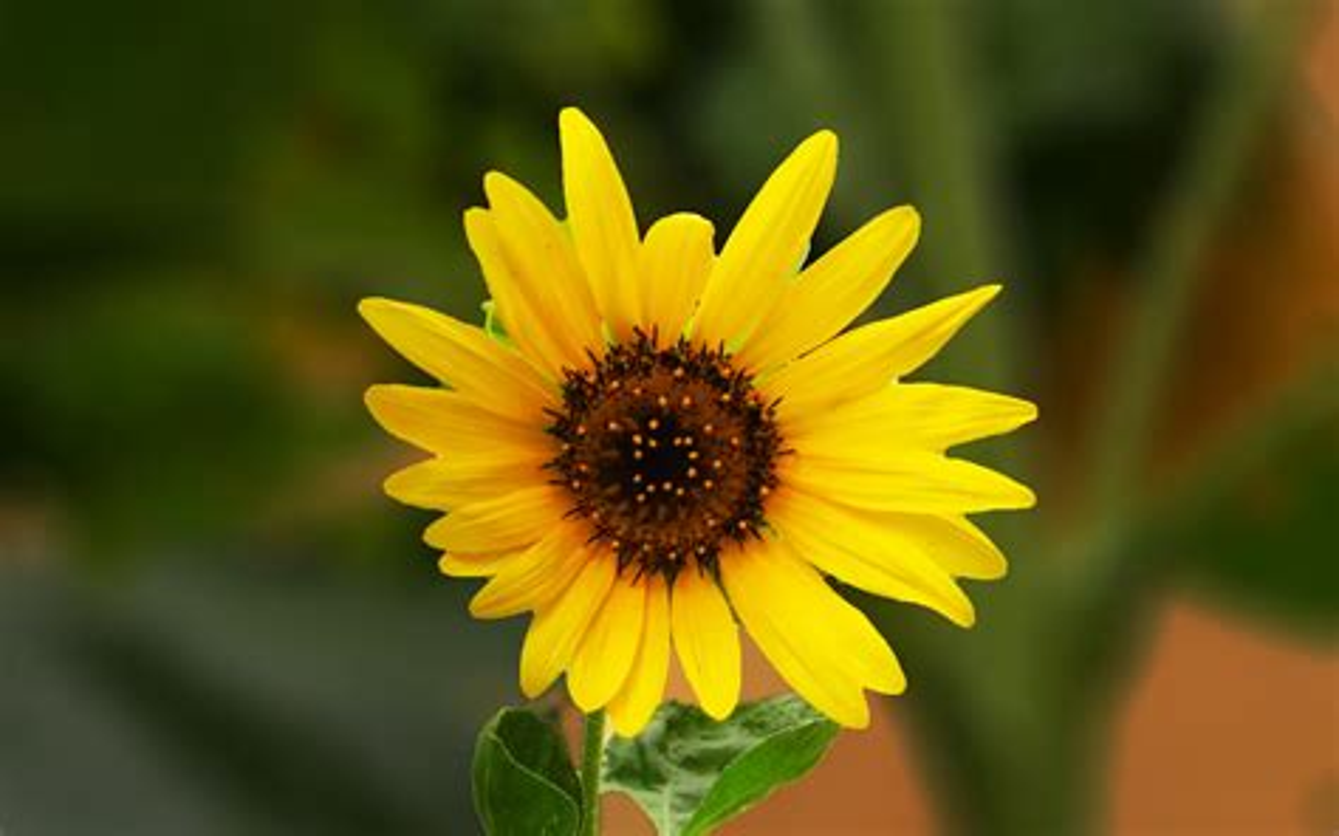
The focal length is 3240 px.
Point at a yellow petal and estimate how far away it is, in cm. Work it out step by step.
Position in the image: (908, 484)
Edge pixels: (783, 473), (1035, 498)
Apparent size = √((1035 − 783)² + (498 − 473)²) = 253 px
True size ≈ 3.1 cm
Depth = focal length × true size / apparent size = 3240 × 3.1 / 253 = 39.7 cm
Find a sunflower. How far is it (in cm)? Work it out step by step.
Position in the image: (693, 439)
Edge pixels: (360, 309), (1004, 563)
Apparent size = √((1004 − 360)² + (563 − 309)²) = 692 px
True size ≈ 8.7 cm
Depth = focal length × true size / apparent size = 3240 × 8.7 / 692 = 40.7 cm
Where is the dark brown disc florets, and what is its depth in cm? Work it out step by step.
Position in the image: (665, 453)
Edge pixels: (611, 348), (716, 563)
Apparent size = √((716 − 611)² + (563 − 348)²) = 239 px
True size ≈ 3.1 cm
Depth = focal length × true size / apparent size = 3240 × 3.1 / 239 = 42.0 cm
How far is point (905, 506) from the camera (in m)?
0.399
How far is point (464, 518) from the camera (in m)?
0.406
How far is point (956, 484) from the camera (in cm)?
39.6
